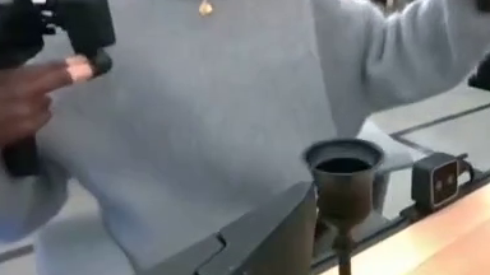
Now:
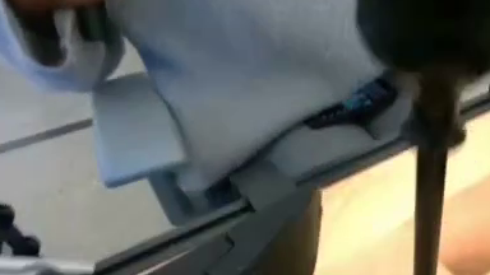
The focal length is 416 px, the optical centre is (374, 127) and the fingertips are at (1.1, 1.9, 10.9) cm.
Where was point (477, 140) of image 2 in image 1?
[389, 252]
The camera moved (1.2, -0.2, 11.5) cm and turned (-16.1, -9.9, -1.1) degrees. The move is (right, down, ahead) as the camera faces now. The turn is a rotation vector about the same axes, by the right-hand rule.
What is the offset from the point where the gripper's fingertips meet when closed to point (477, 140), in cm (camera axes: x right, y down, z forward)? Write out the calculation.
In image 1: (389, 252)
Lens distortion: small, but the point shifts too little to triangulate reliably
Depth ≈ 28.9 cm
Right of the camera = (x - centre x) × depth / focal length = (477 - 374) × 28.9 / 416 = 7.2 cm
Down from the camera = (y - centre y) × depth / focal length = (140 - 127) × 28.9 / 416 = 0.9 cm
From the fingertips = (right, down, depth) - fingertips = (7.2, 0.9, 28.9) - (1.1, 1.9, 10.9) = (6.1, -1.0, 18.0) cm
Between the fingers? no
